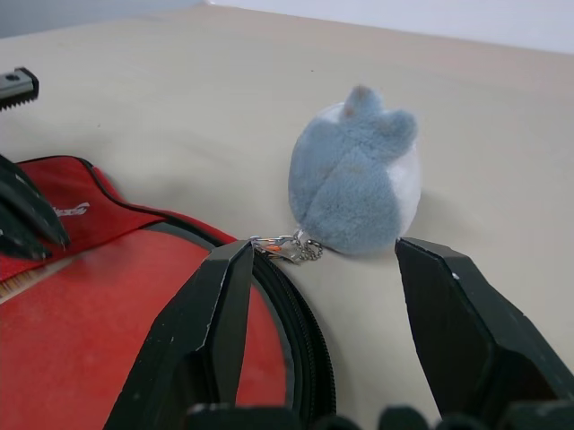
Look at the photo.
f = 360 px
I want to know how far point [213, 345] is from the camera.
63 mm
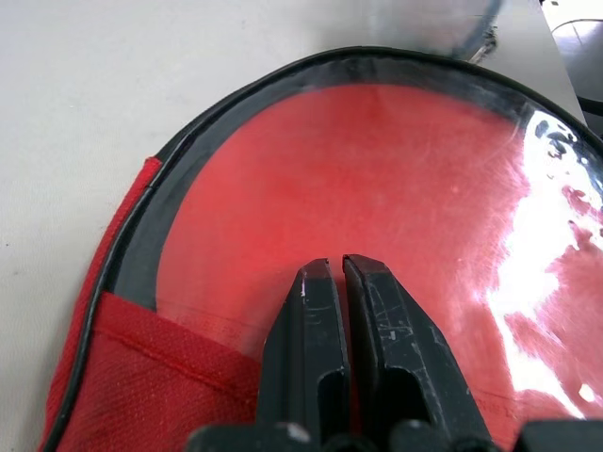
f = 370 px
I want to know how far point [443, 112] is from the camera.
148 mm
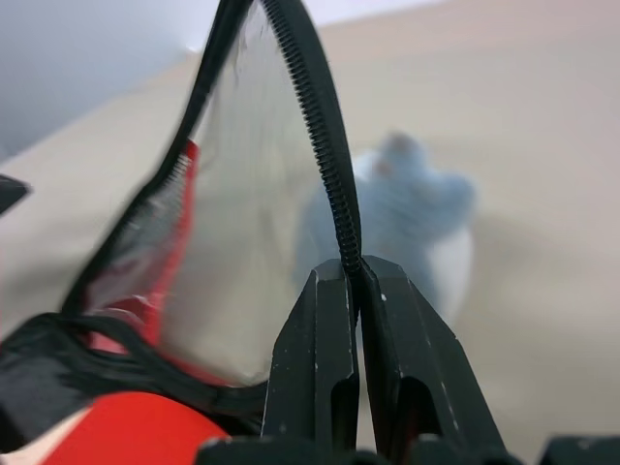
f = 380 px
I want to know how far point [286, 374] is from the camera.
62 mm
